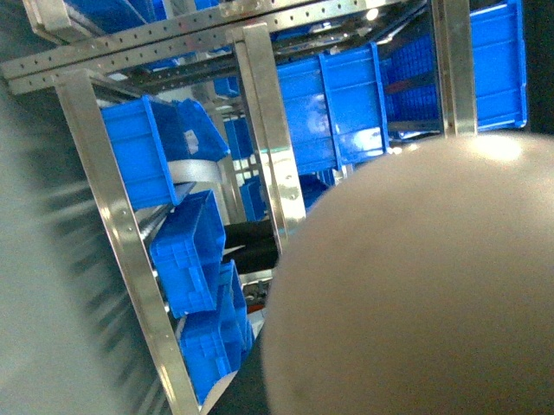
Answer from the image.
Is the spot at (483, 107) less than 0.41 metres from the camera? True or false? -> False
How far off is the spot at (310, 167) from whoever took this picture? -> The distance between the lens and the spot at (310, 167) is 1.100 metres.
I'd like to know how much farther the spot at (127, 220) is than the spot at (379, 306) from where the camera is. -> Compared with the spot at (379, 306), the spot at (127, 220) is farther from the lens by 1.052 metres.
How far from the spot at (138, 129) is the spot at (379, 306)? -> The spot at (379, 306) and the spot at (138, 129) sit about 1.138 metres from each other.
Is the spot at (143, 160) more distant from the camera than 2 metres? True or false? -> False
